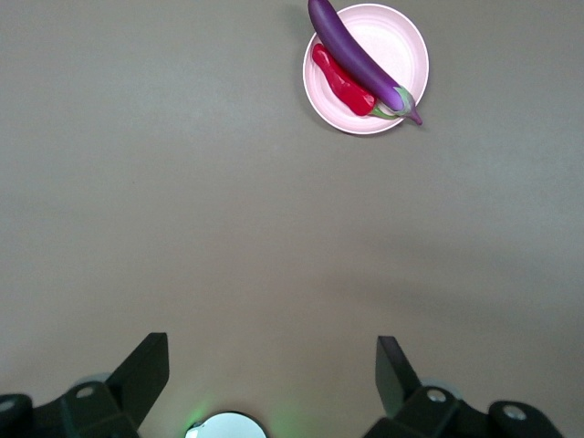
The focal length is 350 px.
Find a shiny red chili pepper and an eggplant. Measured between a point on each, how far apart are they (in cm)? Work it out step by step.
Shiny red chili pepper: at (361, 102), depth ~ 56.2 cm
Eggplant: at (333, 34), depth ~ 51.9 cm
Offset across the image ~ 10.0 cm
Depth offset = 56.2 - 51.9 = 4.3 cm
Straight-line distance = sqrt(offset across the image**2 + depth offset**2) = sqrt(10.0**2 + 4.3**2) = 10.9 cm
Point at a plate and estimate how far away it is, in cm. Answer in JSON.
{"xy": [380, 27], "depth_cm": 56.2}
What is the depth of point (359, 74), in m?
0.536
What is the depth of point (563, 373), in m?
0.640
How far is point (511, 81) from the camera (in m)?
0.574
